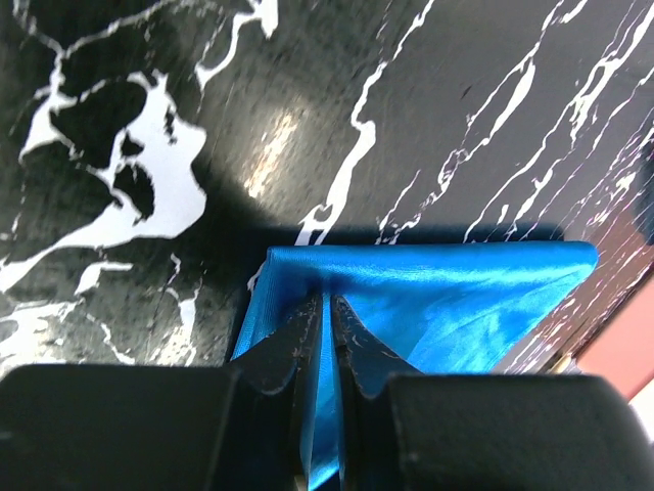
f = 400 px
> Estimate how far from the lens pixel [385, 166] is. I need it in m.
approximately 0.132 m
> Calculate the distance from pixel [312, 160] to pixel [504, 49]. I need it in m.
approximately 0.076 m
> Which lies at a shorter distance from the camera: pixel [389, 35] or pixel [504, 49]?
pixel [389, 35]
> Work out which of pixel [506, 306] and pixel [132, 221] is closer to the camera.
pixel [132, 221]
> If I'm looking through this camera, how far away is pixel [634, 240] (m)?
approximately 0.376 m
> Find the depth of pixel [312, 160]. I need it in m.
approximately 0.114 m
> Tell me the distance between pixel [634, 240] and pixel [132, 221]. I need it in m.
approximately 0.441 m
